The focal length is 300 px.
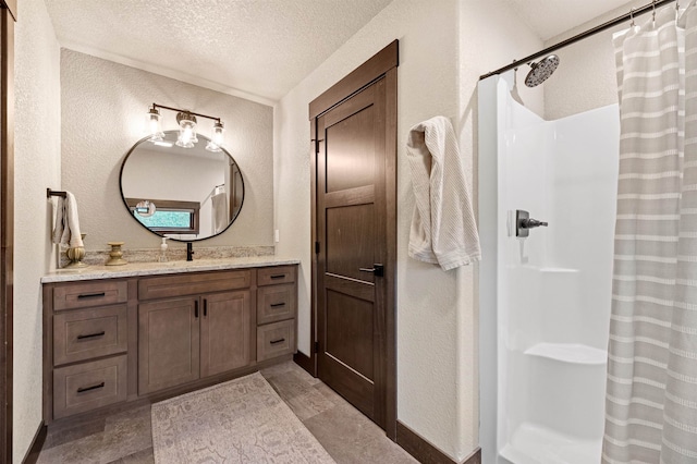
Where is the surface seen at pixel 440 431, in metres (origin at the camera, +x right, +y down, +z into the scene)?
(0.44, 0.96, 1.45)

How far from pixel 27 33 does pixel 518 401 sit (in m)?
3.10

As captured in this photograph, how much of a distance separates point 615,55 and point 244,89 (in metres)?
2.68

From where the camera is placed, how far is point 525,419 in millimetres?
1670

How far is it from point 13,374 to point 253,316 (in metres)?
1.30

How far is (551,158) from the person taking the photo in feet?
6.68

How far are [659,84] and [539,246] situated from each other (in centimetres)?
115

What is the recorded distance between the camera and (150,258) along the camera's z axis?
249cm

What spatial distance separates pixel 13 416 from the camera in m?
1.30

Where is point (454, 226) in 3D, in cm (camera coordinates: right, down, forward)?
(47, -3, 133)

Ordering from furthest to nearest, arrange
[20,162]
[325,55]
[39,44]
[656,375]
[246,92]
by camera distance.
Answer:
[246,92]
[325,55]
[39,44]
[20,162]
[656,375]

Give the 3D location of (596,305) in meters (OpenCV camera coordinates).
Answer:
(1.52, 0.45, 1.85)

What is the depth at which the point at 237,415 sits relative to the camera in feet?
6.21

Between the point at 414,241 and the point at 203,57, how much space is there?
2145mm

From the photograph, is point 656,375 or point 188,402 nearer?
point 656,375

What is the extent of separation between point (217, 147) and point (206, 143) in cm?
9

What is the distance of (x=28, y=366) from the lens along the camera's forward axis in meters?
1.48

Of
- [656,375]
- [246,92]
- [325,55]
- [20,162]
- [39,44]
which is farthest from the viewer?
[246,92]

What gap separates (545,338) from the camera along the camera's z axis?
1868 millimetres

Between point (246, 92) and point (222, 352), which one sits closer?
point (222, 352)

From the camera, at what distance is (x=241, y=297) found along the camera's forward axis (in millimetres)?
2342

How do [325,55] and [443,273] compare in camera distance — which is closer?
[443,273]

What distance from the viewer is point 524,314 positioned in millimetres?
1697
